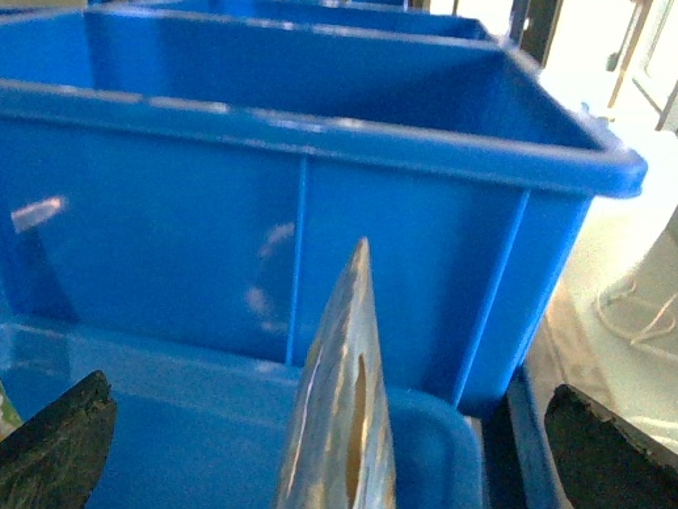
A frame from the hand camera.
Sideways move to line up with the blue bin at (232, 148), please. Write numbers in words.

thirty-six millimetres to the left

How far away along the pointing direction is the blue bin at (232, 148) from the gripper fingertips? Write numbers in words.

one hundred sixty-two millimetres

